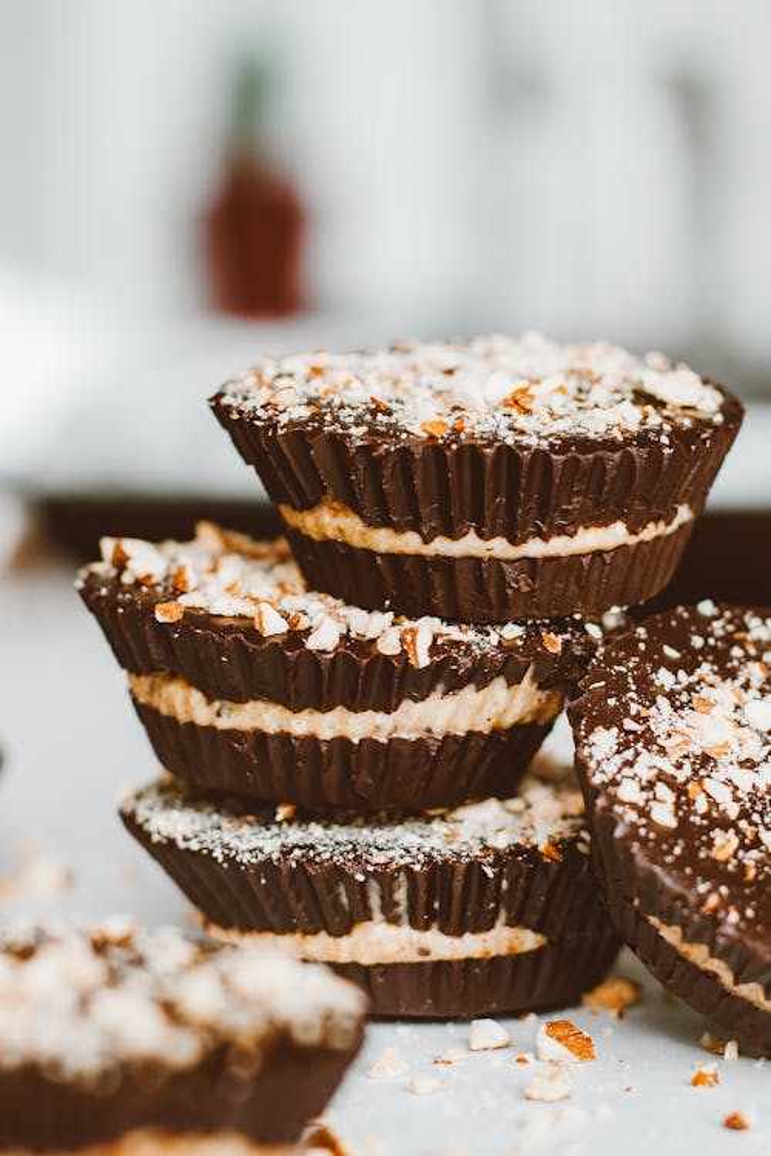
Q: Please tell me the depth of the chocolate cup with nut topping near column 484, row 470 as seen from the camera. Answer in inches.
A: It's 12.2 in away.
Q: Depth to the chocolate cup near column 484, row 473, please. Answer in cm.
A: Its depth is about 31.1 cm.
